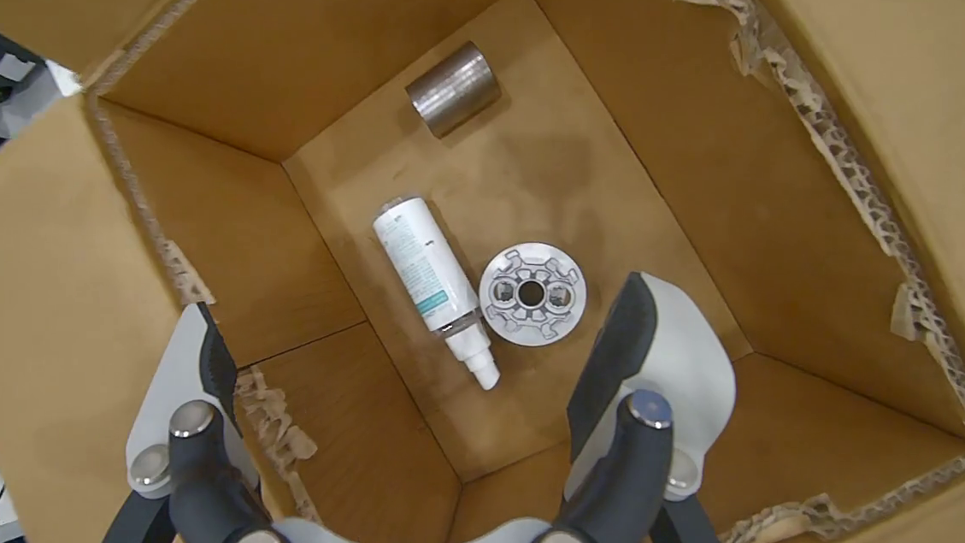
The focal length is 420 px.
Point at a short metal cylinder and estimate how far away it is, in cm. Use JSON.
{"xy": [454, 90], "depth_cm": 26.1}
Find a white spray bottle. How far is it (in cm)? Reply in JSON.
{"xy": [429, 277], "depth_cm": 26.6}
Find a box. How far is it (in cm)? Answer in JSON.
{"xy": [665, 110], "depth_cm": 19.4}
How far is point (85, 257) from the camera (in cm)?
17.4
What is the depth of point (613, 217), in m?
0.269
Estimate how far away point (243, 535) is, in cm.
5.7
